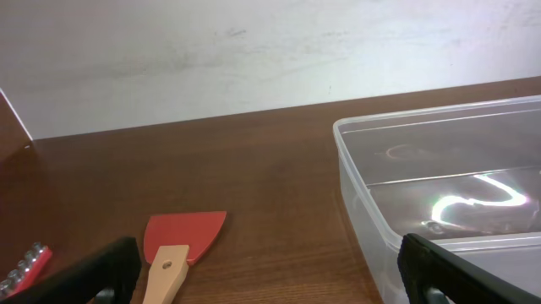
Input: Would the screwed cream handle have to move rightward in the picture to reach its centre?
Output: Yes.
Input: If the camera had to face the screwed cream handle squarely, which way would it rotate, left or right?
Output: Left.
